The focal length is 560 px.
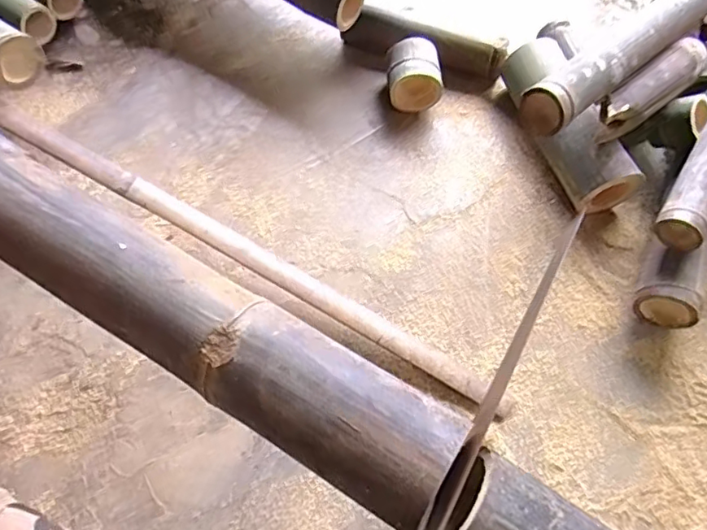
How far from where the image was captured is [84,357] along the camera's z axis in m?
0.620

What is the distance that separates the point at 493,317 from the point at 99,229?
1.452 ft

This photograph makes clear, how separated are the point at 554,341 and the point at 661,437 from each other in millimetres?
147

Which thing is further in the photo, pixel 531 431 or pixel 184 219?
pixel 184 219

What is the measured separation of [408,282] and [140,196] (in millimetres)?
336

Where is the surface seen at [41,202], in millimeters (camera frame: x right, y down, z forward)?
(-228, -45, 408)

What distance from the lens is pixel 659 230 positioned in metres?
0.607

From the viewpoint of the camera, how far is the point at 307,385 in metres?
0.339

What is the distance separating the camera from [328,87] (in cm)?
82.4

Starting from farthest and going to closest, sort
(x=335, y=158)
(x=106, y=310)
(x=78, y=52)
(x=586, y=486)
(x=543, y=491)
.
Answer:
(x=78, y=52)
(x=335, y=158)
(x=586, y=486)
(x=106, y=310)
(x=543, y=491)

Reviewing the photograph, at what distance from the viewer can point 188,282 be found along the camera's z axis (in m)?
0.378

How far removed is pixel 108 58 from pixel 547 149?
2.113 feet

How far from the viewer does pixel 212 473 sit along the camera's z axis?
572 mm

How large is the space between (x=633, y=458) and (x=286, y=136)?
22.60 inches

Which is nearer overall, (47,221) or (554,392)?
(47,221)

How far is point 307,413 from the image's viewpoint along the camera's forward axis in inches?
13.15

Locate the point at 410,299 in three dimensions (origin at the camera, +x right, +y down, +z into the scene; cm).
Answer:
(6.8, 4.1, 66.5)

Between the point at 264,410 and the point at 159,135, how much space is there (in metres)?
0.543

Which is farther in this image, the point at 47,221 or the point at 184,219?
the point at 184,219

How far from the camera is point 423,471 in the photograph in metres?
0.314

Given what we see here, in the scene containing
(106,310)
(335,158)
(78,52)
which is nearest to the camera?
(106,310)

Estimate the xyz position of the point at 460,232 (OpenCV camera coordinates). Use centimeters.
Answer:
(13.6, -4.1, 70.7)

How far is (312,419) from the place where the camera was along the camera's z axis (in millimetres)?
333
